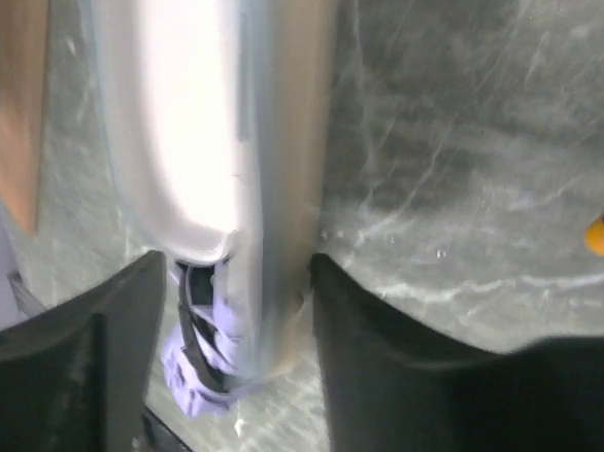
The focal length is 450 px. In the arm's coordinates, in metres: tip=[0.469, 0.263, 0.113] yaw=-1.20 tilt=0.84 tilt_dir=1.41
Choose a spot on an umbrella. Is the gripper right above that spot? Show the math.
Umbrella: at (189, 385)
Going straight down, the gripper lands at: (382, 174)
Offset right in the image ≈ -0.098 m
Offset up in the image ≈ -0.177 m
Image right, in the arm's axes = (cos(yaw), sin(yaw)) = (cos(-1.20), sin(-1.20)) = (0.362, -0.932)
Image up, in the arm's axes = (-sin(yaw), cos(yaw)) = (0.932, 0.362)
Move = offset right · image right + offset up · image up = -0.098 · (0.362, -0.932) + (-0.177) · (0.932, 0.362) = (-0.200, 0.027) m
Goal = tip + move = (0.469, 0.263) + (-0.200, 0.027) = (0.269, 0.290) m
Distance to move = √((-0.200)² + 0.027²) = 0.202 m
Lined up (within 0.02 m)? 0.202 ≥ 0.02, so no
